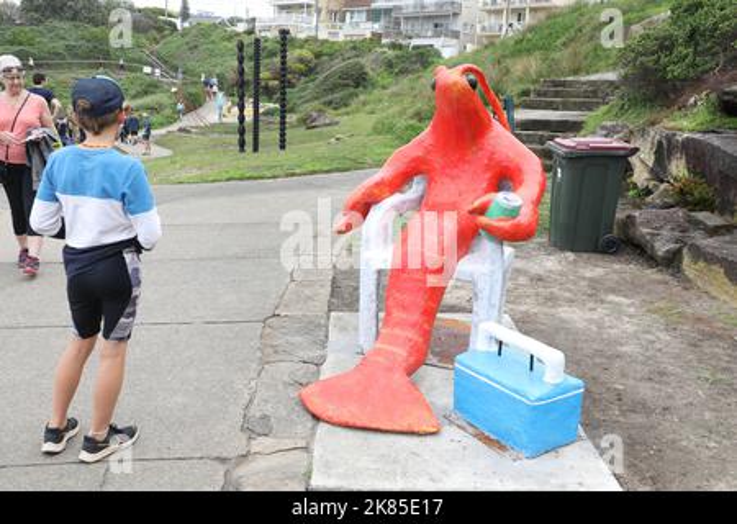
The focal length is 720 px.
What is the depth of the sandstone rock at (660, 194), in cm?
727.1
